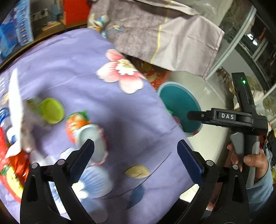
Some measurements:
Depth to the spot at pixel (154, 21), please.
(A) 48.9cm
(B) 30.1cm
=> (A)
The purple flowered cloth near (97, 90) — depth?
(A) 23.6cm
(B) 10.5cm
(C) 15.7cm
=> (A)
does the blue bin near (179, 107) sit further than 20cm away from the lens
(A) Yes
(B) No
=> (A)
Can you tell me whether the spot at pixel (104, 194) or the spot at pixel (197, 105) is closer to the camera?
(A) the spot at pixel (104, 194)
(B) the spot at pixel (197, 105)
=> (A)
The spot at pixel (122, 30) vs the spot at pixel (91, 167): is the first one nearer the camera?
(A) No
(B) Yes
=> (A)
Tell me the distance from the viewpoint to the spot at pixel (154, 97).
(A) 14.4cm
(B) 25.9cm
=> (B)
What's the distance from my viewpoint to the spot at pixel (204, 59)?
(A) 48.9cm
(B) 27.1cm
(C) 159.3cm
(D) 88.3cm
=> (A)
